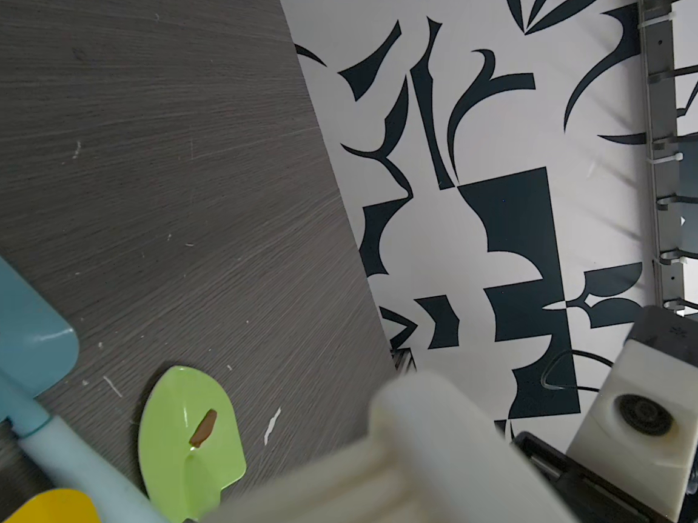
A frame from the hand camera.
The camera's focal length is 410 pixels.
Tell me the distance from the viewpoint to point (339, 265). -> About 57.2 centimetres.
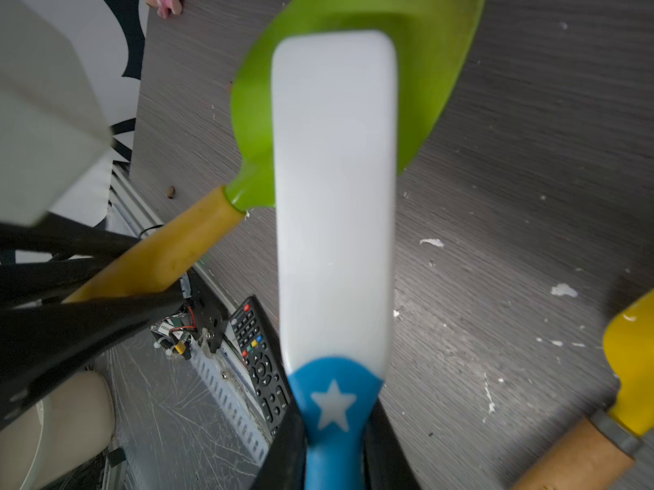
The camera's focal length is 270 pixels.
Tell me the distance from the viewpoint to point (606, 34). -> About 12.9 centimetres.
